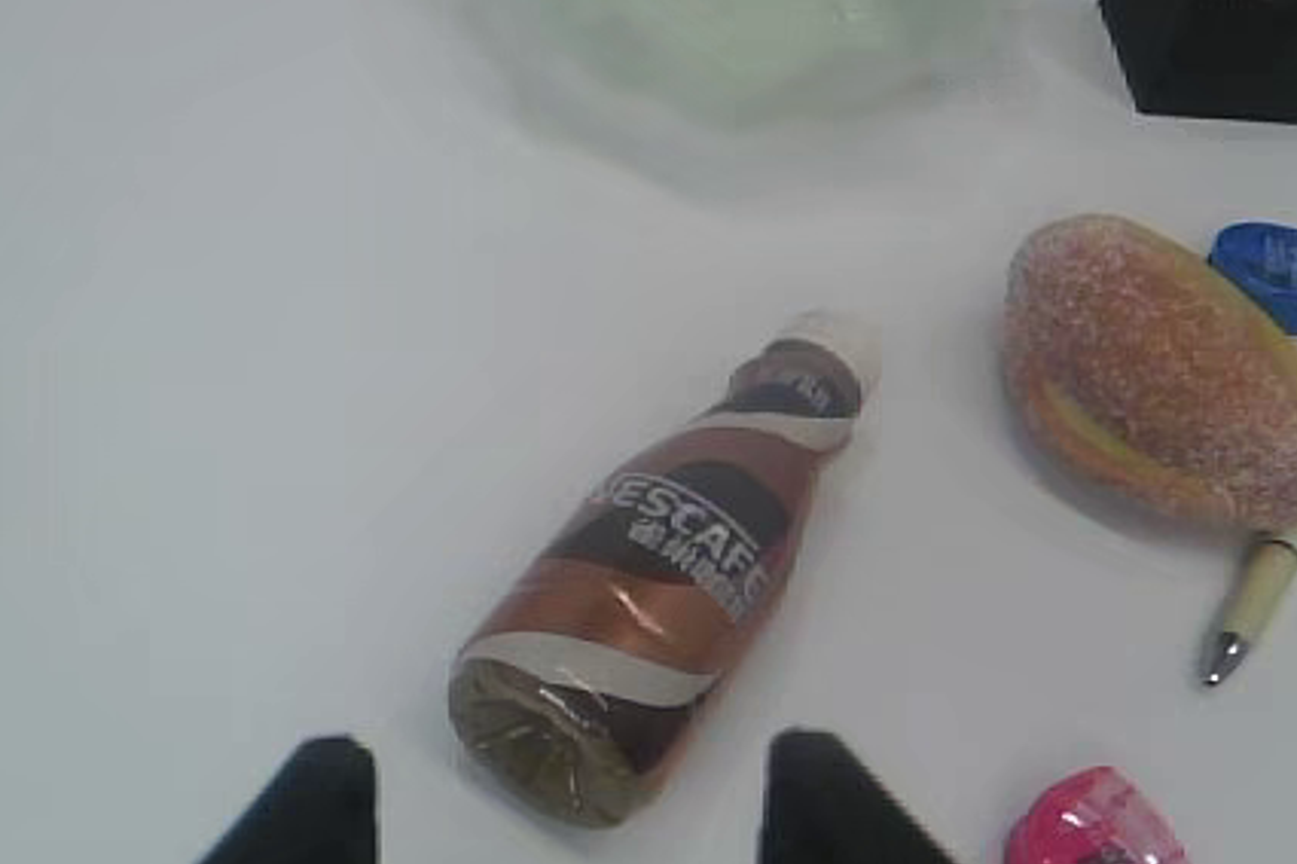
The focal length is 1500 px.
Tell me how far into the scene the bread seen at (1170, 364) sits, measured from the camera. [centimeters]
approx. 40.9 cm
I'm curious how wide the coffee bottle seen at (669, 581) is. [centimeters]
approx. 5.5 cm
